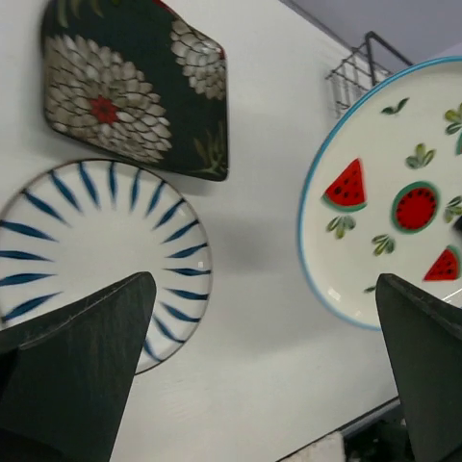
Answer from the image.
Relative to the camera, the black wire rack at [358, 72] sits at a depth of 32 inches.
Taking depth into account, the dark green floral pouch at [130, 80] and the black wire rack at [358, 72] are 22 inches apart.
